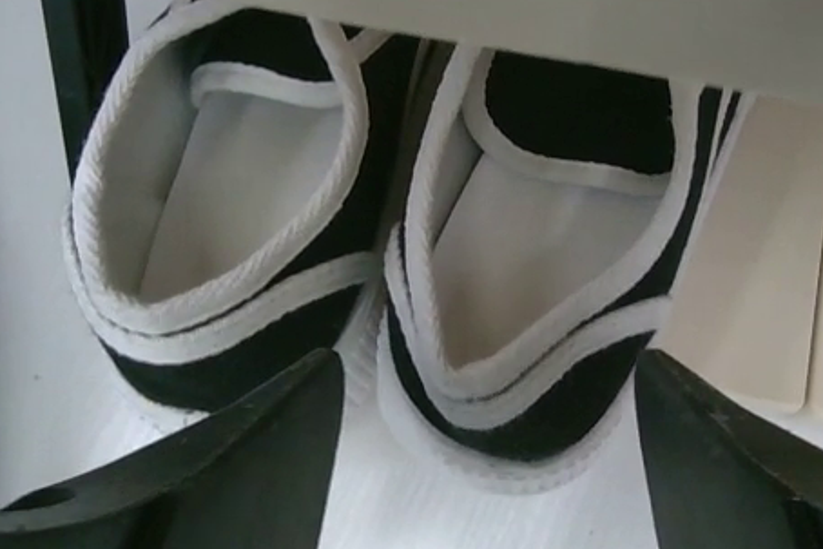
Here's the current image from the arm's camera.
**If the photo were mistakenly rotated 180 degrees and then flipped left-to-right, which side of centre would the black-and-white sneaker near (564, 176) be on, left or right?**
right

**Looking from the camera, on which side of the black-and-white sneaker would you find the shoe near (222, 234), right or left?**
left

**If a perception system reported the shoe's side relative to the gripper in the camera view without error, which side would it report, left or right?**
left

